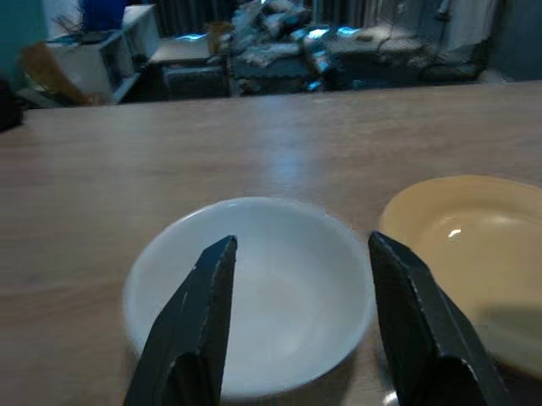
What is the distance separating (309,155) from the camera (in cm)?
40.7

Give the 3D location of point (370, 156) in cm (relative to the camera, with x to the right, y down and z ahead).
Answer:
(11.1, -5.6, 40.4)

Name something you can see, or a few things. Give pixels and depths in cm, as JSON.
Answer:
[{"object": "wooden bench", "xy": [253, 144], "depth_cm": 42.9}]

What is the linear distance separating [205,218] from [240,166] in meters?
0.15

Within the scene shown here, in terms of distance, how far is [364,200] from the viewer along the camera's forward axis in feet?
1.09

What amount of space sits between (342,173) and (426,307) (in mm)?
307

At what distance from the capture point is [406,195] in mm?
303

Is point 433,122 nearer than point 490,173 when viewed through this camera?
No

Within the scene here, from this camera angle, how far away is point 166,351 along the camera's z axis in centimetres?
6.7

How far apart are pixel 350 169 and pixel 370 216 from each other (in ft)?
0.28

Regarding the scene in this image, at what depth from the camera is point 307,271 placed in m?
0.24

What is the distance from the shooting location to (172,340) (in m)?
0.07

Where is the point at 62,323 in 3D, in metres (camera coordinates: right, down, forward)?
(-0.140, 0.078, 0.228)

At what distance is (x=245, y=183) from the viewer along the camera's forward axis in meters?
0.36

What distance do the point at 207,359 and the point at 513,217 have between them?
11.58 inches

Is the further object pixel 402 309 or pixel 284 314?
pixel 284 314

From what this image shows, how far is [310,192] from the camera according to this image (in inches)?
13.67

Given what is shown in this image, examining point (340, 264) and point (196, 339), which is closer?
point (196, 339)
